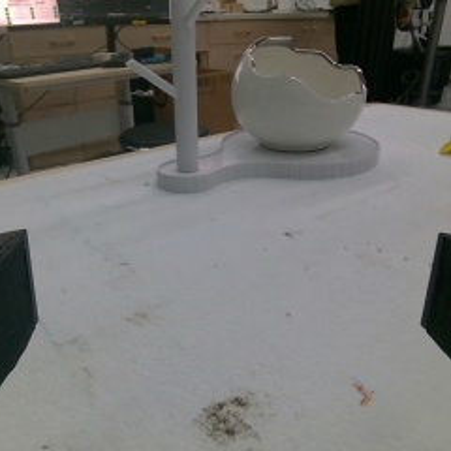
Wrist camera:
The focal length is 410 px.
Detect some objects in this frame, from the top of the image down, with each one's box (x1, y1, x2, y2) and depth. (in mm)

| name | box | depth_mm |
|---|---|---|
| white stand | [128, 0, 380, 194] | 412 |
| wooden cabinet | [207, 17, 336, 71] | 2814 |
| wooden cabinet | [117, 23, 209, 51] | 2159 |
| white ceramic bowl | [233, 38, 366, 152] | 374 |
| cardboard box | [156, 68, 239, 133] | 2341 |
| black office chair | [118, 122, 210, 152] | 1369 |

